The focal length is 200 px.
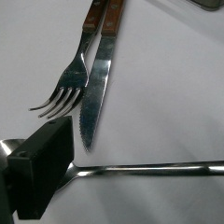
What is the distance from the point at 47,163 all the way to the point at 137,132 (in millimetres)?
69

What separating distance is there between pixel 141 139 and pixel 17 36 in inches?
6.43

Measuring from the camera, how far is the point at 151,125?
0.427 feet

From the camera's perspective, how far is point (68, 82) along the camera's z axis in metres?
0.158

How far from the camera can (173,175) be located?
11.1 cm

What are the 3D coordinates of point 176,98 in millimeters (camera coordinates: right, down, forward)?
(46, -10, 140)

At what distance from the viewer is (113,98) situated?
147 millimetres

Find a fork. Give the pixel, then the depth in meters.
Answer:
(73,84), 0.155 meters

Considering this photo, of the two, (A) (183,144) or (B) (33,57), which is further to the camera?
(B) (33,57)

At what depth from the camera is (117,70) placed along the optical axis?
0.162m

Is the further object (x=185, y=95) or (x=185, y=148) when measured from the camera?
(x=185, y=95)

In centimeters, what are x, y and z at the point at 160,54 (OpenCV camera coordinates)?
(4.1, -4.8, 16.6)

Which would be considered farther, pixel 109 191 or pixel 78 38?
pixel 78 38

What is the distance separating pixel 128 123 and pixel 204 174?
0.055 metres

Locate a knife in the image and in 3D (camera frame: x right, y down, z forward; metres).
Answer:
[97,89], at (-0.010, -0.017, 0.149)

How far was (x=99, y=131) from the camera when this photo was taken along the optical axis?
0.438 feet

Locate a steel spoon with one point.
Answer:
(142, 168)

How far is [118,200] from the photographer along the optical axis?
0.108 metres

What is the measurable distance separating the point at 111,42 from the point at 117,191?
0.122m

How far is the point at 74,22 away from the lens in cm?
20.6
